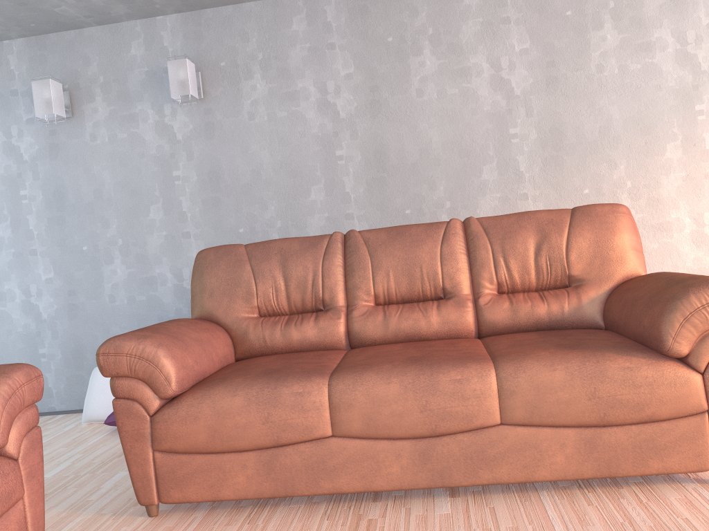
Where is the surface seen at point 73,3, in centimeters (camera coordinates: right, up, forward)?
(-164, 152, 357)

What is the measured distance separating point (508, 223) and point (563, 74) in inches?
54.1

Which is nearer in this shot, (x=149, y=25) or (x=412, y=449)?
(x=412, y=449)

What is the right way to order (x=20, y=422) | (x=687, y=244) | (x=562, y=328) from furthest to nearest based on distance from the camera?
(x=687, y=244) → (x=562, y=328) → (x=20, y=422)

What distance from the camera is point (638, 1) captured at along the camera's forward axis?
3550 mm

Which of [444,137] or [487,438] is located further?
[444,137]

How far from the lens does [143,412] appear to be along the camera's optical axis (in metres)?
2.14

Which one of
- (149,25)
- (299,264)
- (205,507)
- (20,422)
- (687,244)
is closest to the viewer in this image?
(20,422)

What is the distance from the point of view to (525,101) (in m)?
3.64

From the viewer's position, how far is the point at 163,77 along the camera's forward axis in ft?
12.8

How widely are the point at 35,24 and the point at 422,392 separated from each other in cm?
342

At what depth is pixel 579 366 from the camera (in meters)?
1.97

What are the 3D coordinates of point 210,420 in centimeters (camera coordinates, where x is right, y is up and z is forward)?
(-49, -53, 209)

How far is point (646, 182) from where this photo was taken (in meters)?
3.58

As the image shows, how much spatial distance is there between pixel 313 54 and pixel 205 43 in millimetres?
693

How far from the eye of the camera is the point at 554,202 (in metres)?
3.64

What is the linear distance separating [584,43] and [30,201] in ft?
11.8

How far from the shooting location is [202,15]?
384 centimetres

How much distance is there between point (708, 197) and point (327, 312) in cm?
239

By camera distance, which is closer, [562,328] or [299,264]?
[562,328]

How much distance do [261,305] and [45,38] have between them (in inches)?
101

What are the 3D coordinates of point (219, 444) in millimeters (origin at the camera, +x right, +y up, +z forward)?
(-459, -613, 2093)

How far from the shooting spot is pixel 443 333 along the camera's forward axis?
102 inches
